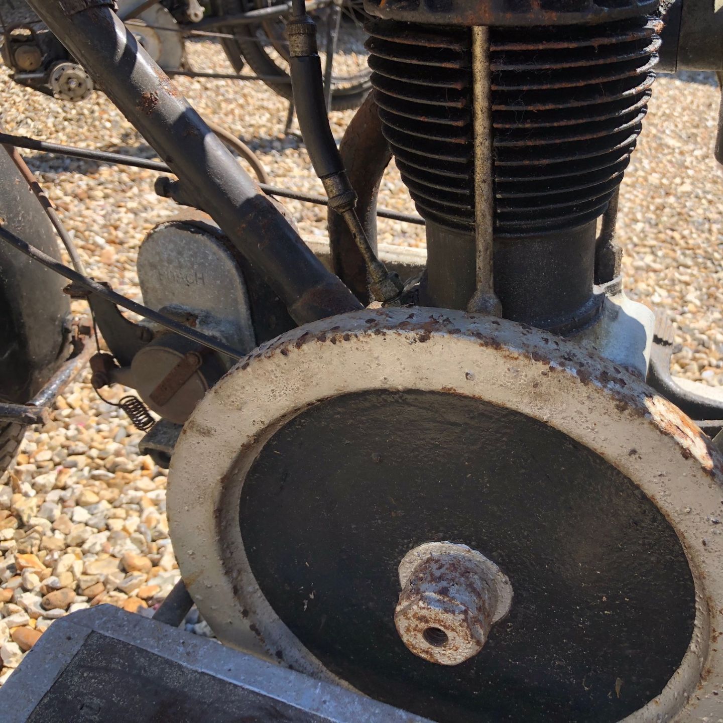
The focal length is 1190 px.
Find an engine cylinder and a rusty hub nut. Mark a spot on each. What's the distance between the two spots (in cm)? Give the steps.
Engine cylinder: at (530, 155), depth ≈ 49.5 cm
Rusty hub nut: at (449, 602), depth ≈ 49.8 cm
Offset in the image plane ≈ 19.0 cm
Depth offset = 49.8 − 49.5 = 0.3 cm
Distance = √(offset in the image plane² + depth offset²) = √(19.0² + 0.3²) = 19.0 cm
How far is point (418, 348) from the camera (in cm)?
45.9
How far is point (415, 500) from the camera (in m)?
0.525
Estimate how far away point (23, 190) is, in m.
0.720
